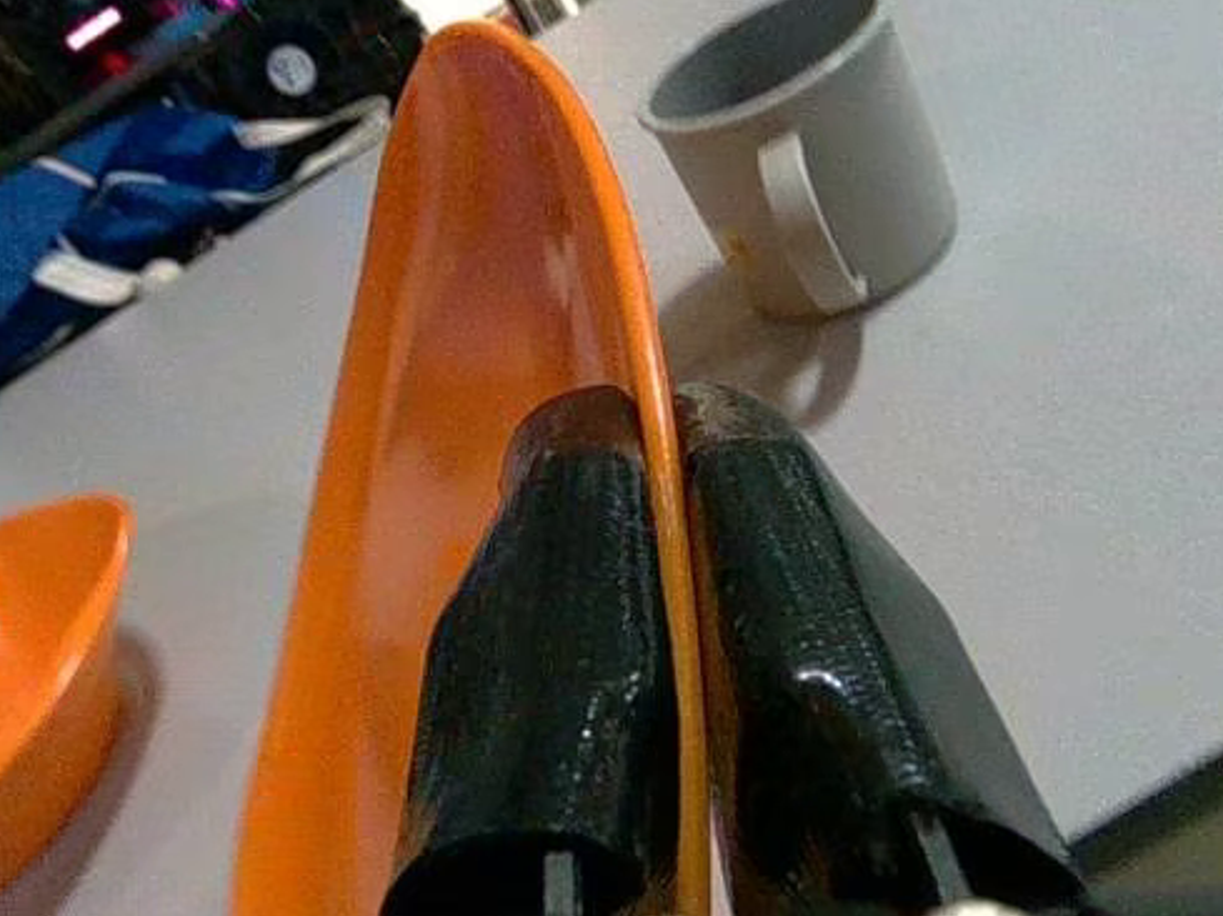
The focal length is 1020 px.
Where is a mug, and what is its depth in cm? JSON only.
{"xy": [791, 128], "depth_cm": 27.2}
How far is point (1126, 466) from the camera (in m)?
0.226
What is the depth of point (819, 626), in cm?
6.2
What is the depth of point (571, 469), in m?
0.073
